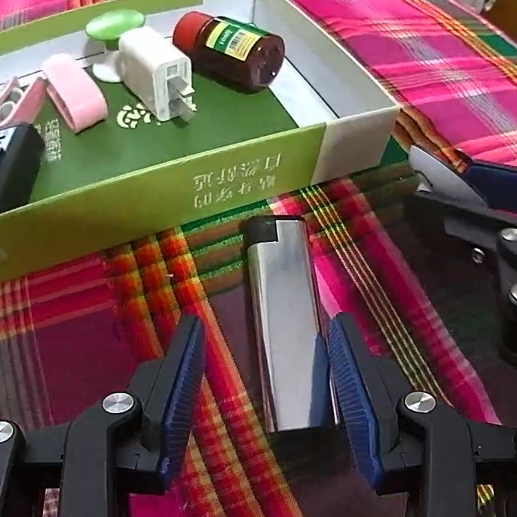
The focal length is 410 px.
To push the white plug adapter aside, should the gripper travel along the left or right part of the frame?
left

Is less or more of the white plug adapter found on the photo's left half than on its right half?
more

